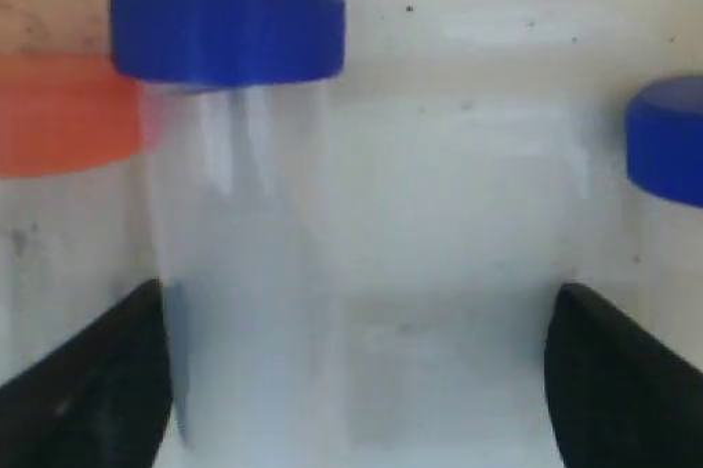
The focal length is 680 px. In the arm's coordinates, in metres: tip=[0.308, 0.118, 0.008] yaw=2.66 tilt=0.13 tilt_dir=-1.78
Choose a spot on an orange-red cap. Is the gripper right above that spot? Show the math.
Orange-red cap: at (28, 115)
Going straight down, the gripper lands at: (368, 312)
Offset right in the image ≈ -0.047 m
Offset up in the image ≈ 0.040 m
Image right, in the arm's axes = (cos(yaw), sin(yaw)) = (cos(2.66), sin(2.66)) = (-0.886, 0.463)
Image up, in the arm's axes = (-sin(yaw), cos(yaw)) = (-0.463, -0.886)
Move = offset right × image right + offset up × image up = -0.047 × (-0.886, 0.463) + 0.040 × (-0.463, -0.886) = (0.023, -0.057) m
Goal = tip + move = (0.308, 0.118) + (0.023, -0.057) = (0.331, 0.061) m
Distance to move = √(0.023² + (-0.057)²) = 0.061 m
Lined up (within 0.02 m)? 0.061 ≥ 0.02, so no
